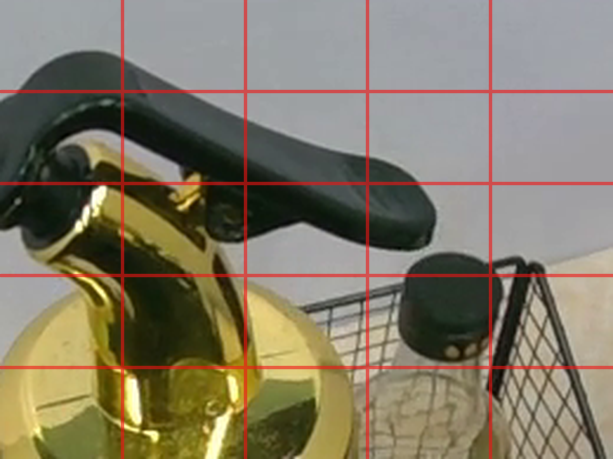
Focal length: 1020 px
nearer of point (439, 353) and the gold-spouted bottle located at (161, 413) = The gold-spouted bottle located at (161, 413)
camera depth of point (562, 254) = 76 cm
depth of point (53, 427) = 10 cm
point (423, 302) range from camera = 33 cm
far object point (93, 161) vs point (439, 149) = Point (439, 149)
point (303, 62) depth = 55 cm
